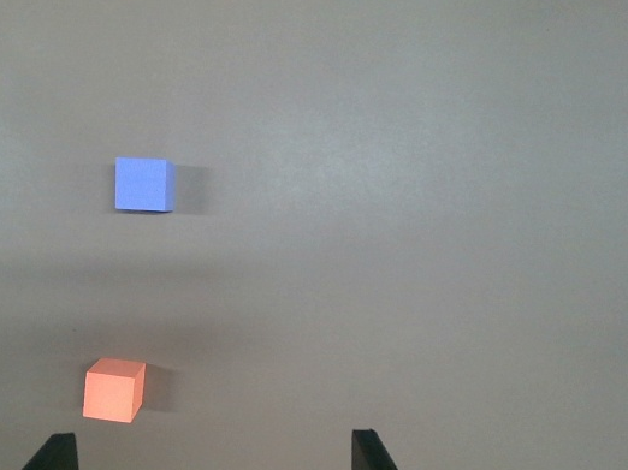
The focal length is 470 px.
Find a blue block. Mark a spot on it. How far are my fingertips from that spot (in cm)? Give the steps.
Where the fingertips would meet: pixel (215, 439), depth ~ 16.4 cm
Blue block: pixel (144, 180), depth ~ 54.7 cm
Ahead = object depth - fingertip depth = 54.7 - 16.4 = 38.3 cm
Right of the fingertips ~ -10.8 cm
Down from the fingertips ~ -16.4 cm
Total distance = sqrt(ahead**2 + right**2 + down**2) = sqrt(38.3**2 + (-10.8)**2 + (-16.4)**2) = 43.0 cm
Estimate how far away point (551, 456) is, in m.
0.65
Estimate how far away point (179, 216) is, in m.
0.61
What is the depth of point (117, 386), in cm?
58.3
